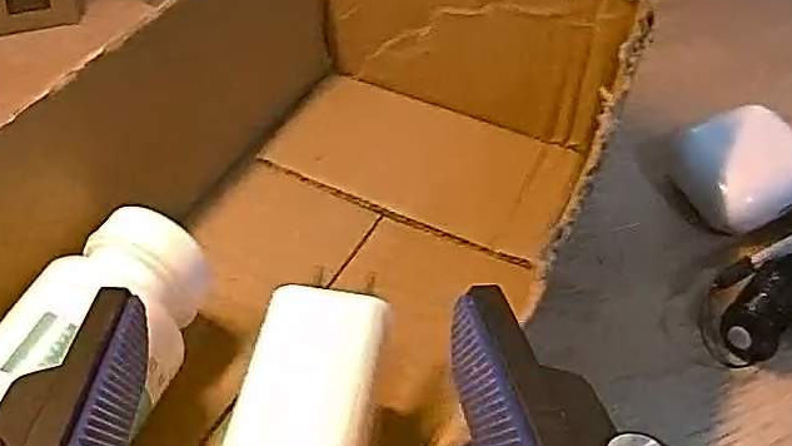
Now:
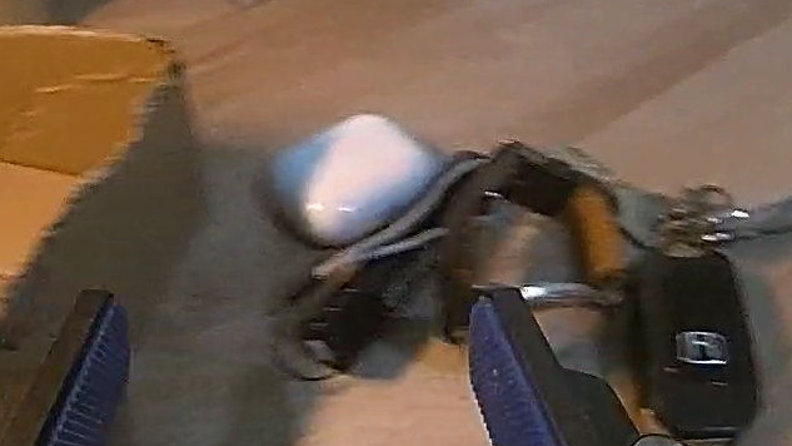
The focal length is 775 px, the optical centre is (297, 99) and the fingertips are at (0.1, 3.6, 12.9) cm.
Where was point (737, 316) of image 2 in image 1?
out of view
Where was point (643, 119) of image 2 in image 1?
out of view
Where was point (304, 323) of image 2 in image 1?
[732, 309]
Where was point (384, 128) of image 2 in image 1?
[777, 123]
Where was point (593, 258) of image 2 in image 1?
out of view
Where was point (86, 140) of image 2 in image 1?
[480, 75]
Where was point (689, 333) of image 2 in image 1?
out of view
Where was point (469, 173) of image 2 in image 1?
out of view
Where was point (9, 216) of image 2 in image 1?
[378, 143]
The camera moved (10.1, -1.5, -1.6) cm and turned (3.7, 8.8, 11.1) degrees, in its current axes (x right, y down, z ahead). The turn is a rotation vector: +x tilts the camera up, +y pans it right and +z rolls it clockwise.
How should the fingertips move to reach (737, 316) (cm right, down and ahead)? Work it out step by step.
Match in image 1: out of view, so can't triangulate
Depth by eye ≈ 18.9 cm
Right of the camera ≈ 12.6 cm
Down from the camera ≈ 6.2 cm
Offset = (right, down, depth) − fingertips = (12.6, 6.2, 18.9) − (0.1, 3.6, 12.9) = (12.5, 2.6, 6.0) cm
Between the fingers? no
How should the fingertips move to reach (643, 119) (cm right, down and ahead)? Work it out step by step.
Match in image 1: out of view, so can't triangulate
Depth by eye ≈ 28.5 cm
Right of the camera ≈ 13.7 cm
Down from the camera ≈ 0.8 cm
Offset = (right, down, depth) − fingertips = (13.7, 0.8, 28.5) − (0.1, 3.6, 12.9) = (13.6, -2.8, 15.6) cm
Between the fingers? no
